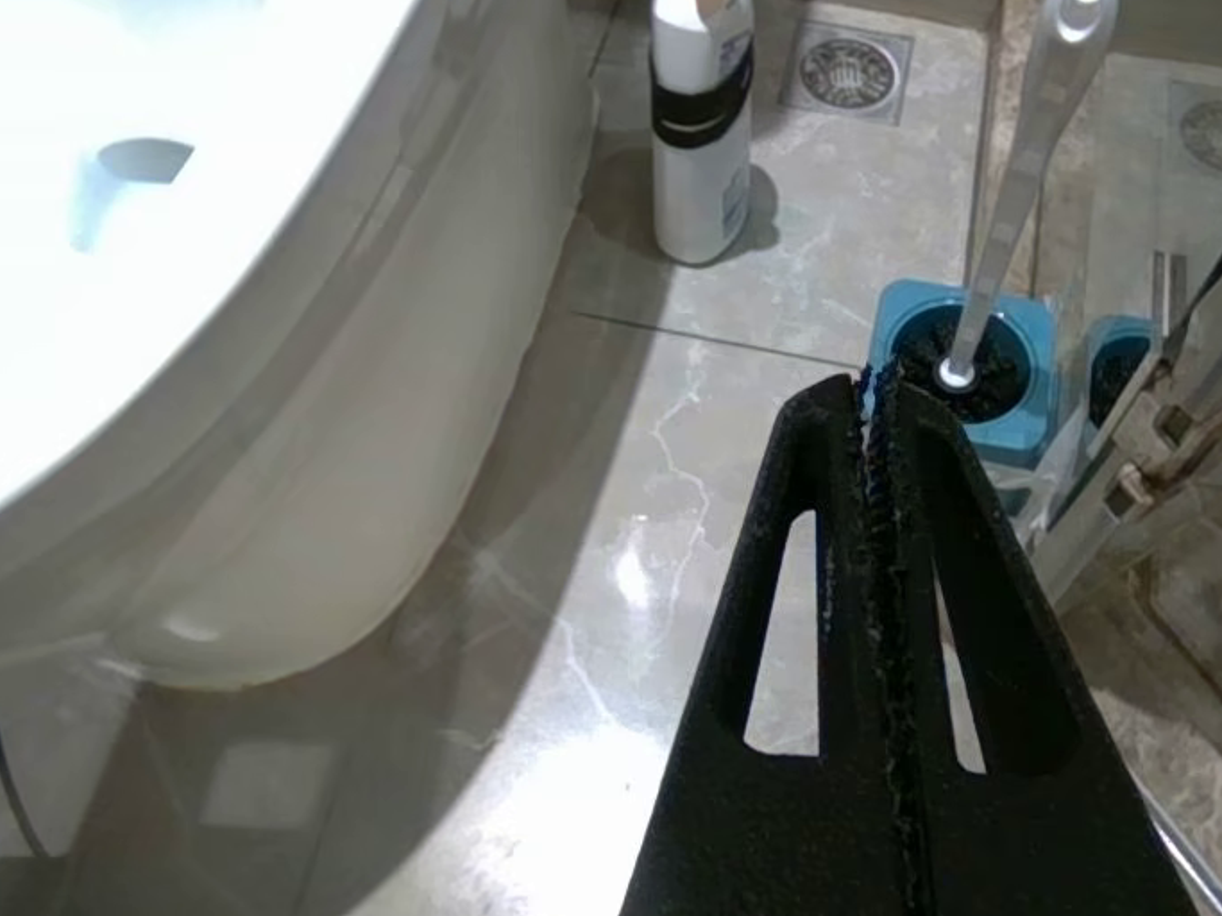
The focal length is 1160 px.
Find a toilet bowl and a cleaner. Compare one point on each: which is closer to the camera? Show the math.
Toilet bowl: at (93, 106), depth: about 59.4 cm
Cleaner: at (698, 43), depth: about 66.4 cm
Depths: 59.4 < 66.4
Answer: toilet bowl
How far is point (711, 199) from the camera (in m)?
0.79
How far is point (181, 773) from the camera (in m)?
0.69
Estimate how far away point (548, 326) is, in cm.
82.6
